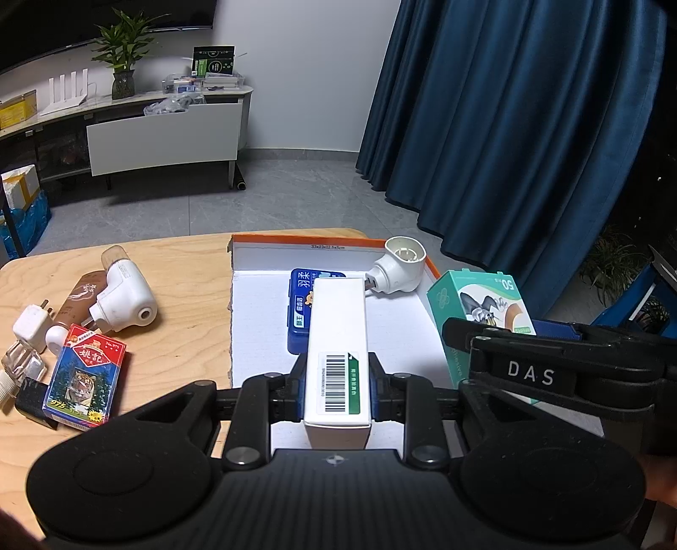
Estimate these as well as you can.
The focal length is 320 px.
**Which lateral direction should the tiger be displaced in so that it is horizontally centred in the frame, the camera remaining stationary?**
right

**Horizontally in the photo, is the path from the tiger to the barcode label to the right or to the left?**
right

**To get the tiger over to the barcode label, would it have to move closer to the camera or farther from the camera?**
closer

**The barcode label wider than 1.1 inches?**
no

